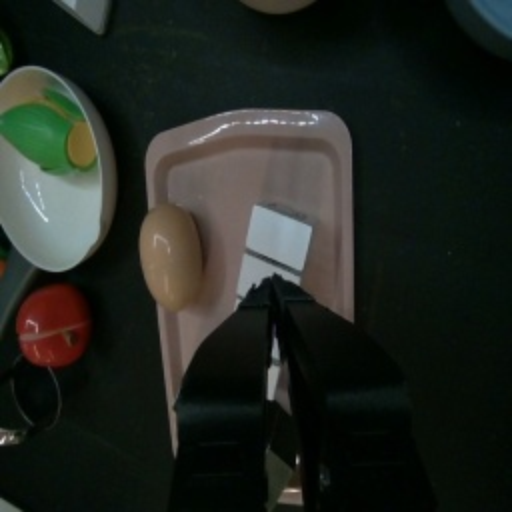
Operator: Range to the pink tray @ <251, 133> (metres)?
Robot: The depth is 0.22 metres.
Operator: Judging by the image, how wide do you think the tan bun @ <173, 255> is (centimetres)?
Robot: Looks like 4 centimetres.
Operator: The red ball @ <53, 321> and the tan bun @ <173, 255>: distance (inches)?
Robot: It's about 5 inches.
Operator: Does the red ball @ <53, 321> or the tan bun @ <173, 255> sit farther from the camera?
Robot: the red ball
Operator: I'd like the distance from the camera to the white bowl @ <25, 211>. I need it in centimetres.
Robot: Roughly 28 centimetres from the viewpoint.
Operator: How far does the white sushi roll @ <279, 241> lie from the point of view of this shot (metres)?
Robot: 0.20 metres from the camera.
